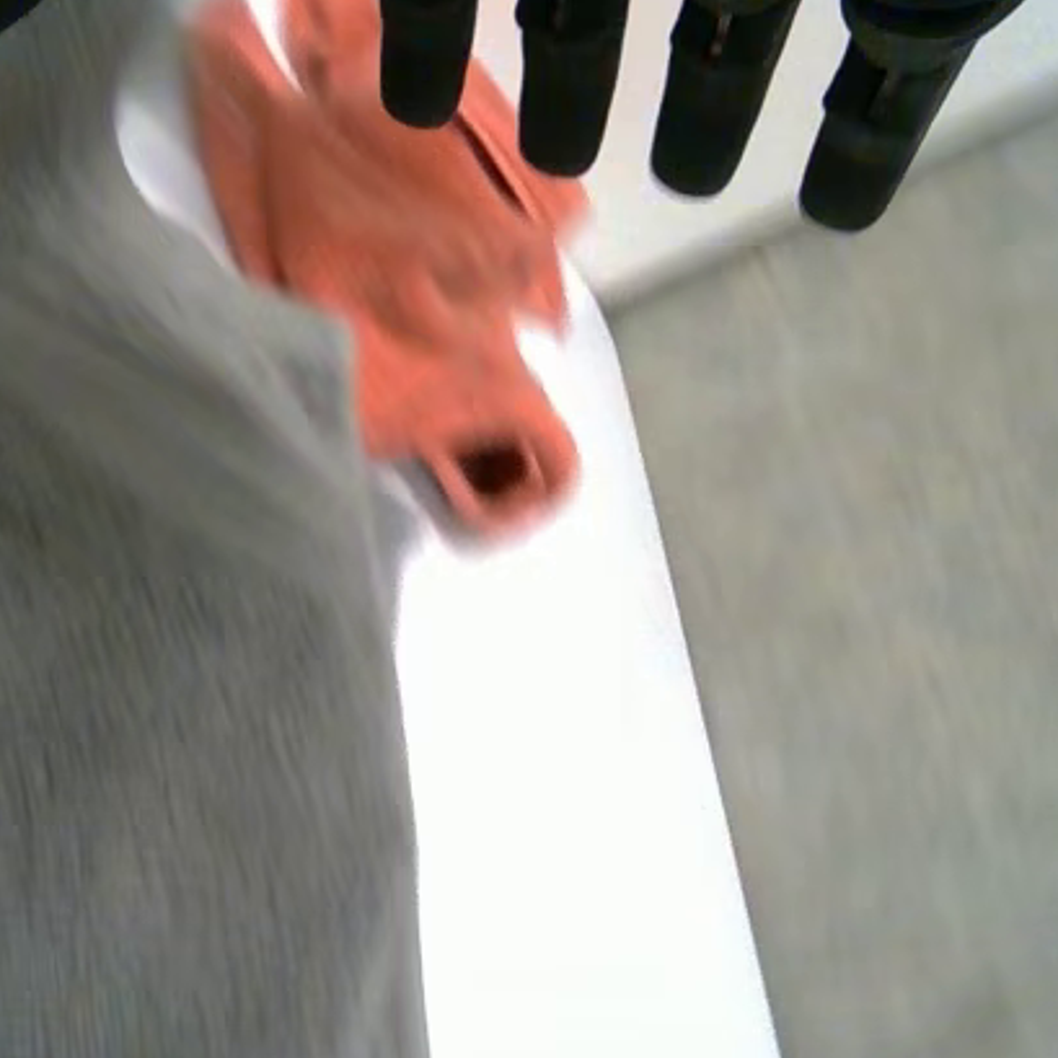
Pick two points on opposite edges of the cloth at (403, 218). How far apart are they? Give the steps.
Real span: about 21.2 cm
Endpoints: (283, 43), (575, 467)
Span in the image = sqrt((575 - 283)^2 + (467 - 43)^2) = 515 px
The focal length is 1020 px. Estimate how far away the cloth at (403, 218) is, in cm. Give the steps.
Depth = focal length * real span / span in the image = 1020 * 21.2 / 515 = 42.0 cm
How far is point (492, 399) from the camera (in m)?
0.404
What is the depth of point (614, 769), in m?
0.486
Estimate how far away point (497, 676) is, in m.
0.400
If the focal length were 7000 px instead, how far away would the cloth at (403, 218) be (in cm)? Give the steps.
Depth = focal length * real span / span in the image = 7000 * 21.2 / 515 = 288.2 cm
